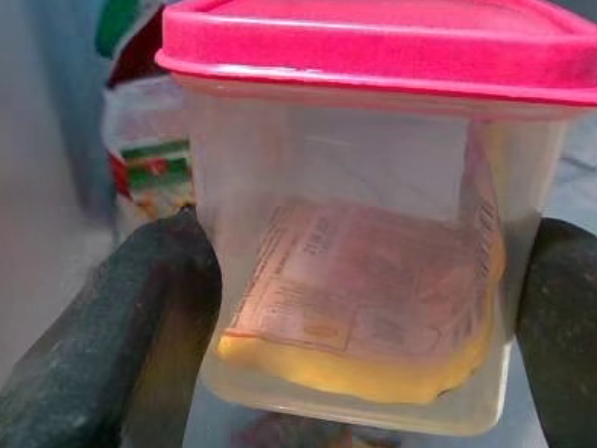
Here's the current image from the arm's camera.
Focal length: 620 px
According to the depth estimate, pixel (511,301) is 3.9 inches from the camera.
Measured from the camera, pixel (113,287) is 2.9 inches away.
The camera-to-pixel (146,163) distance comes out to 9.2 inches.
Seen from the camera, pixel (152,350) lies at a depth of 2.6 inches.
